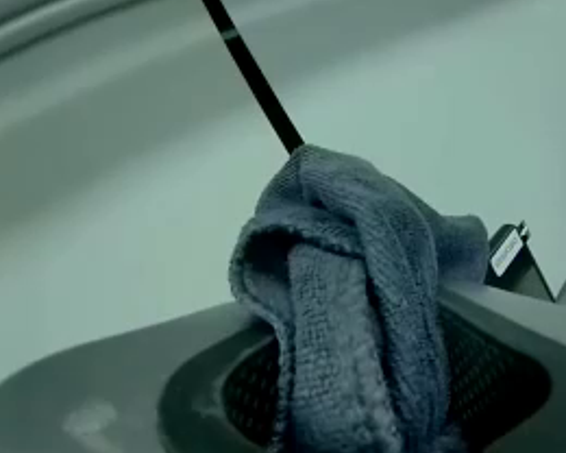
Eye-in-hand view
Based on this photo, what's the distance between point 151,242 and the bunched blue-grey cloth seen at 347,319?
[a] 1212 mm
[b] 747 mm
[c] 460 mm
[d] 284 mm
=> c
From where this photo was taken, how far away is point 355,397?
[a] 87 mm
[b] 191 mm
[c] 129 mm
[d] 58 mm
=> a
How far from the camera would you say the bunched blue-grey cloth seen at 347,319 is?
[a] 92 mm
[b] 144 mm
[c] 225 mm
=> a
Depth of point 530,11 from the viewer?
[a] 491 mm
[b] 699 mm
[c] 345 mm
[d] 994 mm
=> b
